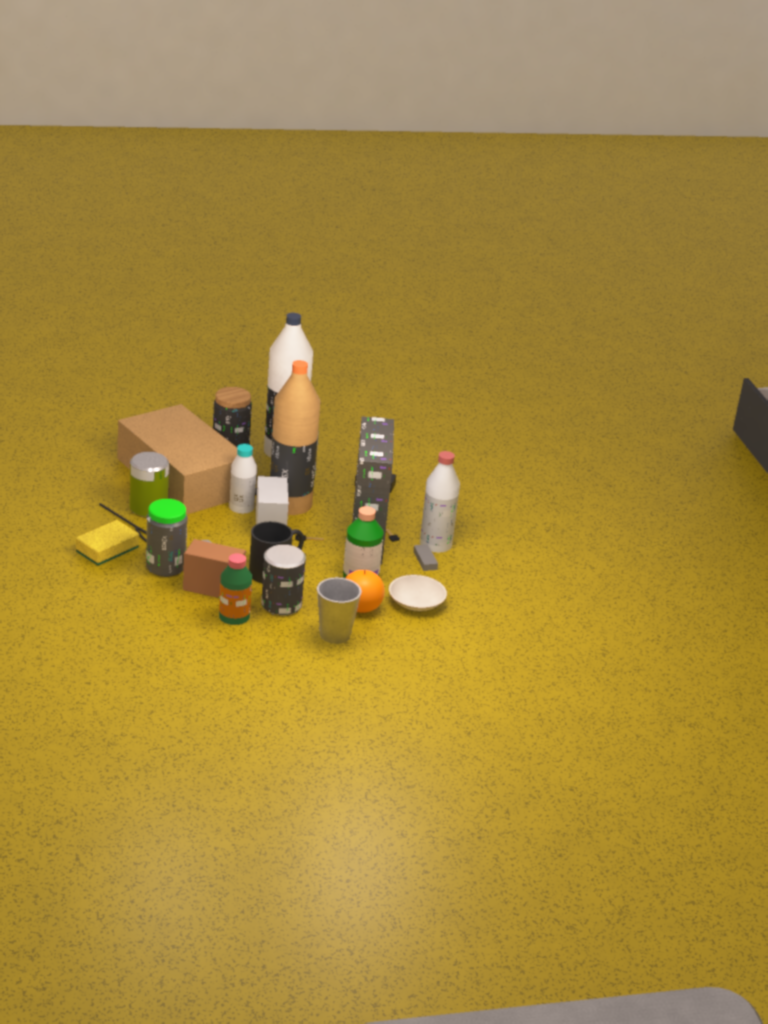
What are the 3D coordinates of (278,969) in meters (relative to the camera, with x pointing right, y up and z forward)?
(-0.145, -0.629, 2.355)

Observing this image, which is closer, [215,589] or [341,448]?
[215,589]

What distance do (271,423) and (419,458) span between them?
32.8cm

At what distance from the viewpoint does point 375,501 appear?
125.54 inches

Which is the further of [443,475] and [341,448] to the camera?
[341,448]

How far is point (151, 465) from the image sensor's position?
129.34 inches

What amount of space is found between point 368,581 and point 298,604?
0.133m

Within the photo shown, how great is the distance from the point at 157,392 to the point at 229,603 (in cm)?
89.8

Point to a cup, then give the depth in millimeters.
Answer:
(337,608), 2975 millimeters

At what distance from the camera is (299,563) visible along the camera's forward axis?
119.65 inches

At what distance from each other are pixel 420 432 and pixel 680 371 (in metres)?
0.757

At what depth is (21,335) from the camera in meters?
3.964

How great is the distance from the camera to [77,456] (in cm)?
351.0

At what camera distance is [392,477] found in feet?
11.487

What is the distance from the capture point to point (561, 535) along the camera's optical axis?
3411 millimetres

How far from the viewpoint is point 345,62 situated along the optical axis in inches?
208.88

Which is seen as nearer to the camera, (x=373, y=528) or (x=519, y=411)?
(x=373, y=528)

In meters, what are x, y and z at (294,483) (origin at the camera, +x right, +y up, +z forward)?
(-0.175, 0.056, 3.350)

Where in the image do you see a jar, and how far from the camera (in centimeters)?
[233, 415], 347.7 centimeters
